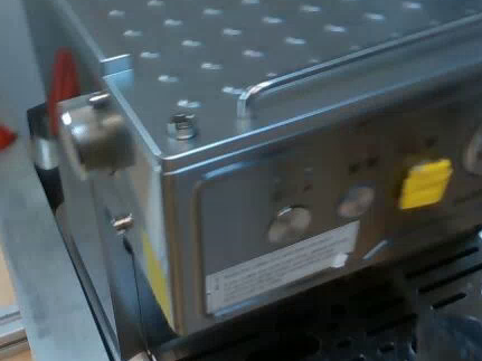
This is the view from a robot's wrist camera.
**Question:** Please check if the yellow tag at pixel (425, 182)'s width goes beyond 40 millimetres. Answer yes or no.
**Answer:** No.

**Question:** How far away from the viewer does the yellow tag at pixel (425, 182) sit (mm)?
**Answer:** 267

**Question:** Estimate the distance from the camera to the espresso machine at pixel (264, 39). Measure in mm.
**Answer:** 260

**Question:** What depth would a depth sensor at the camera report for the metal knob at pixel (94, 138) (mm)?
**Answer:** 287

